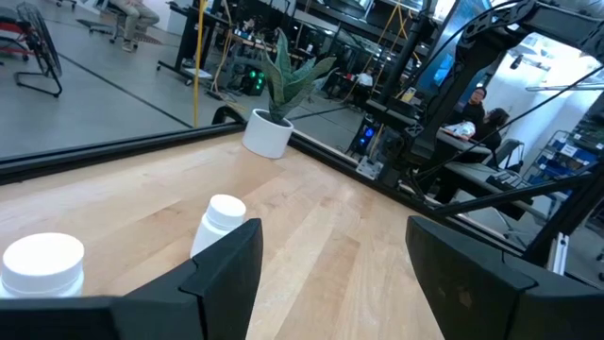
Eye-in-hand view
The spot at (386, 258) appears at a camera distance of 0.48 metres.
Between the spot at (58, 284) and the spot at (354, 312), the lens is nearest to the spot at (58, 284).
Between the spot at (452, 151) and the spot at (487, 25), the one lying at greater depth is the spot at (452, 151).
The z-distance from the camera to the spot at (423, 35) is 1.29 metres.
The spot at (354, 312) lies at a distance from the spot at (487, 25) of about 0.56 metres.
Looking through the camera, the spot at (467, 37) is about 0.59 metres away.
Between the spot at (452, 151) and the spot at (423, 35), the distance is 0.53 metres.
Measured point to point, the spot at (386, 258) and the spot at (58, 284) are 0.41 metres apart.
